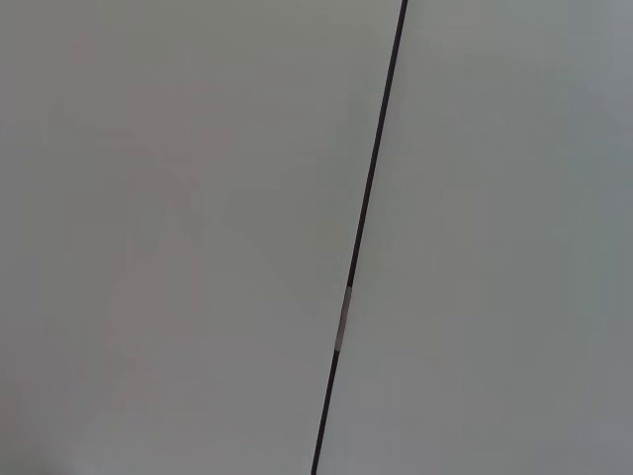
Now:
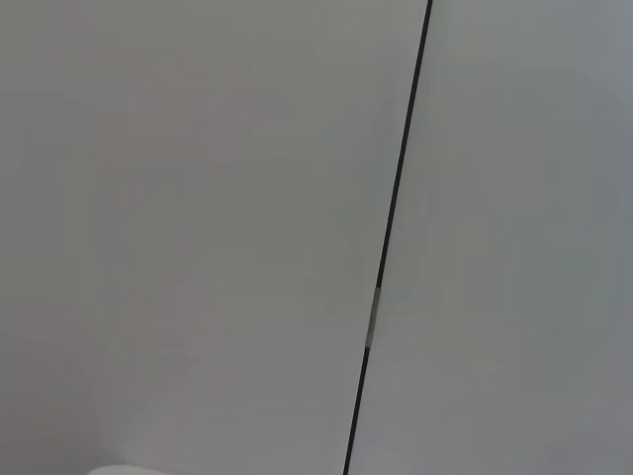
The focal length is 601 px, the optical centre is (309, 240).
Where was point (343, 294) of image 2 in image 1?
[313, 294]
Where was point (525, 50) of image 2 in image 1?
[507, 45]
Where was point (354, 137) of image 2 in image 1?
[328, 129]
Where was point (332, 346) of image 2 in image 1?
[300, 349]
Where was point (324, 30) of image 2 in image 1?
[299, 15]
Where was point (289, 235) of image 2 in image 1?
[257, 230]
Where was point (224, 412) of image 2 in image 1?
[183, 416]
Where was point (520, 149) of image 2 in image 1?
[499, 148]
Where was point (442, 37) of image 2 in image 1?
[422, 27]
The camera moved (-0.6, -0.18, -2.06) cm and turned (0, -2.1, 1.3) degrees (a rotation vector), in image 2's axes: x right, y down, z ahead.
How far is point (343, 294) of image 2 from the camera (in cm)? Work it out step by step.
Match in image 1: (313, 294)
Lens distortion: small
With the camera's turn undone = (313, 294) rotated by (0, 2.1, -1.3) degrees = (336, 294)
Parallax in x = 336 - 343 = -7 px, too small to triangulate
Depth ≈ 43.7 cm
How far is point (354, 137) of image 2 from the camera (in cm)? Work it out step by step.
Match in image 1: (328, 129)
Lens distortion: small
With the camera's turn undone = (328, 129) rotated by (0, 2.1, -1.3) degrees = (348, 128)
Parallax in y = 128 - 137 = -9 px, too small to triangulate
Depth ≈ 42.1 cm
